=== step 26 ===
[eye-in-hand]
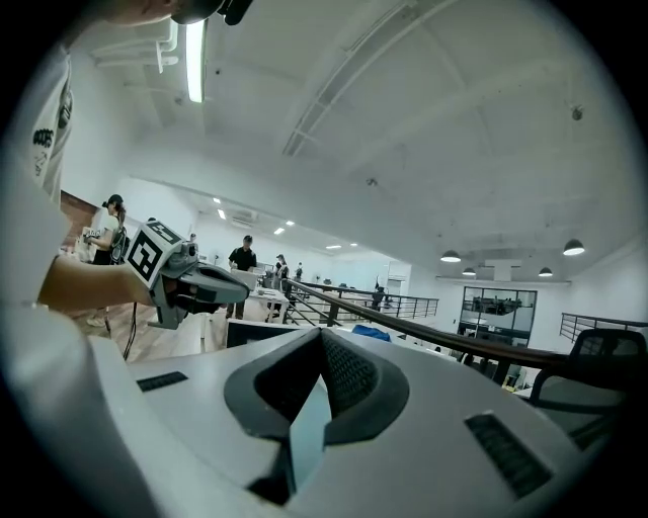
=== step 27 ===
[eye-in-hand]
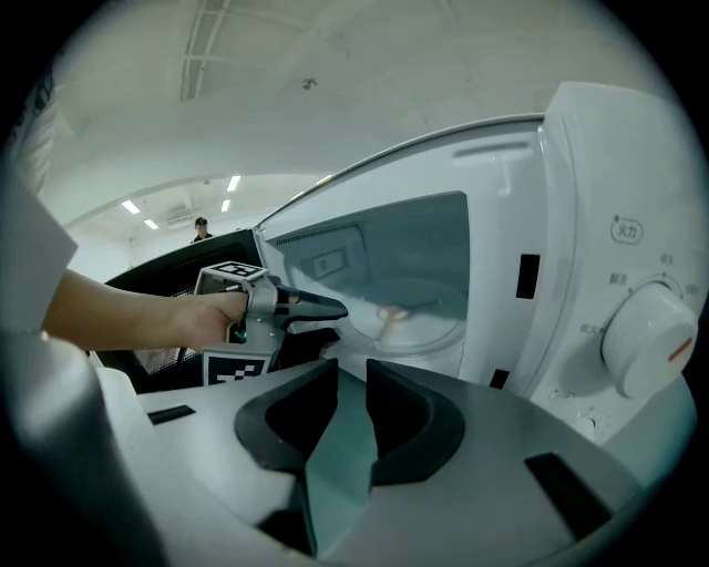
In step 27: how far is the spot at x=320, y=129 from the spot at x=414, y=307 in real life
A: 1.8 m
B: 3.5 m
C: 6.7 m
B
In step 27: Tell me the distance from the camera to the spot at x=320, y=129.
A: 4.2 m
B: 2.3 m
B
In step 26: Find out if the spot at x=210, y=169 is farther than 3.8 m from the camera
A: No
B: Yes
A
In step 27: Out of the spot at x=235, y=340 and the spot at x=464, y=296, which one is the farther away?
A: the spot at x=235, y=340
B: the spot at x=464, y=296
B
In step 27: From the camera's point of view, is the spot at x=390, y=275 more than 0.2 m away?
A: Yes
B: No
A
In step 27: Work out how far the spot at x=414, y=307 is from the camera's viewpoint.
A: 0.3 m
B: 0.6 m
A
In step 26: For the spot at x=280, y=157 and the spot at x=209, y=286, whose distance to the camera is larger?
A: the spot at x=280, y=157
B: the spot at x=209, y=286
A
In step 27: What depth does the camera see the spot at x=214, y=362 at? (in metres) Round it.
0.1 m
